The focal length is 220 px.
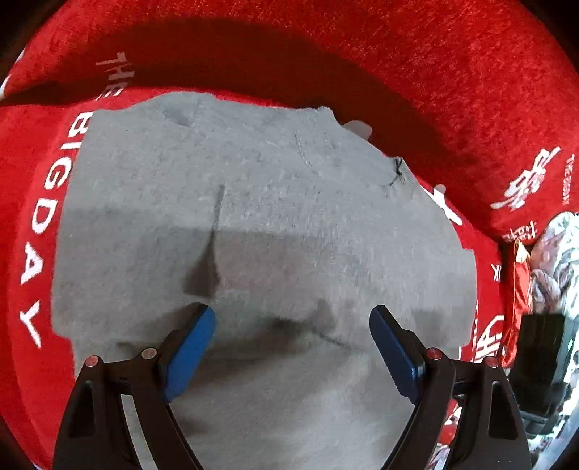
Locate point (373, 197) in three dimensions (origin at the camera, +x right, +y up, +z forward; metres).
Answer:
(0.084, 0.045, 0.207)

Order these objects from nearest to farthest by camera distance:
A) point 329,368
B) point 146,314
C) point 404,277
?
point 146,314 < point 329,368 < point 404,277

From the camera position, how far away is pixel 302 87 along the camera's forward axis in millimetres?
162

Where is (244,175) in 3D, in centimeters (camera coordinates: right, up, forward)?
(-3.2, 4.7, 15.1)

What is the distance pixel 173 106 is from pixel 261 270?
14.6cm

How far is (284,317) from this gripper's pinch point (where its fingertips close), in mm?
16

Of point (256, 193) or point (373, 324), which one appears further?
point (256, 193)

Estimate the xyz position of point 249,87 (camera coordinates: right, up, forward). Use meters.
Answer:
(-0.036, 0.141, 0.164)

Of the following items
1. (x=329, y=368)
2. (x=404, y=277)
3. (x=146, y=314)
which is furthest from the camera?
(x=404, y=277)

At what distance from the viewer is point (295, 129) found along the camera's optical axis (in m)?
0.179

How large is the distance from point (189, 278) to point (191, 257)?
0.042 ft

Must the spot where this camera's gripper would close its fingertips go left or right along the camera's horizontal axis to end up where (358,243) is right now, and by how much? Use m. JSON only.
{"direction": "right", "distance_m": 0.060}

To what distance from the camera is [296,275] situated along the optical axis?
0.151 meters

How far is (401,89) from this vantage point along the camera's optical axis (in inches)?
5.52

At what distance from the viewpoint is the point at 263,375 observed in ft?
0.404

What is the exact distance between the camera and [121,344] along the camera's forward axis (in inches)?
3.63

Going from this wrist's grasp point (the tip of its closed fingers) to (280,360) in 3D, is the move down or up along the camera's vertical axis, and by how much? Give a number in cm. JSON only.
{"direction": "down", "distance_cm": 4.3}

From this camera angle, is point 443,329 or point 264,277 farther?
point 443,329

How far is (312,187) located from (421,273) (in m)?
0.152

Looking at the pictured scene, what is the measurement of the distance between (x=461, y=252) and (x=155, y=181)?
0.374 meters

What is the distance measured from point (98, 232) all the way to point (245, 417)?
0.488 feet

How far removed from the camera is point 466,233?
1.150ft

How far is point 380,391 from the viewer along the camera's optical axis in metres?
0.153

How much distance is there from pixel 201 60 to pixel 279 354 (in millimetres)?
230

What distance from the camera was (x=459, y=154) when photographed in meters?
0.199

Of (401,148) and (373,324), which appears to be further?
(401,148)

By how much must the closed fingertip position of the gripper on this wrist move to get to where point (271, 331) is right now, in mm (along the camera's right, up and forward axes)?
(-11, -22, 3)
